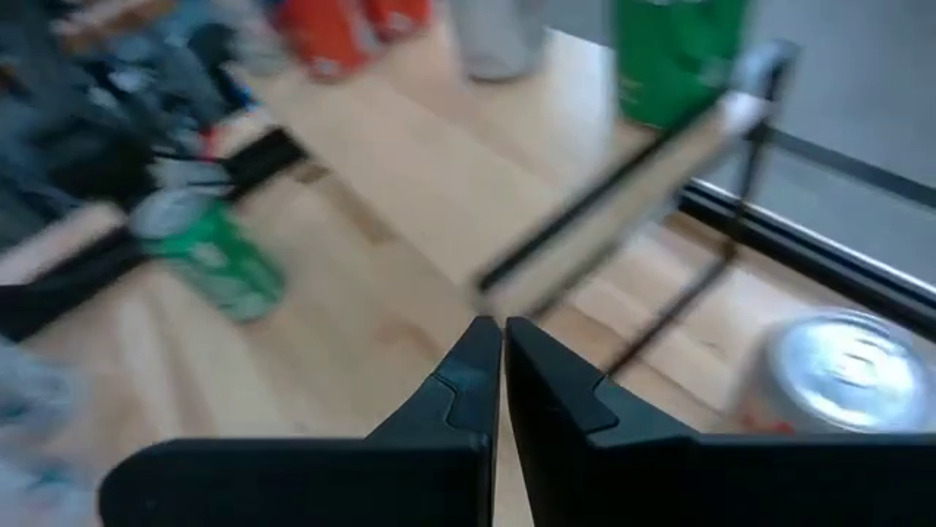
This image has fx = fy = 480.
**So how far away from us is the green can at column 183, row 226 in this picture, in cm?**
Around 35.2 centimetres.

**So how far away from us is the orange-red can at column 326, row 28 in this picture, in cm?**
Around 34.6 centimetres.

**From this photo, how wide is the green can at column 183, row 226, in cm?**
Around 5.9 centimetres.

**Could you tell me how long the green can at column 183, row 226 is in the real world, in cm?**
Around 13.3 centimetres.

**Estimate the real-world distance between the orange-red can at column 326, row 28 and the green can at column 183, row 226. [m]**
Around 0.181 metres.

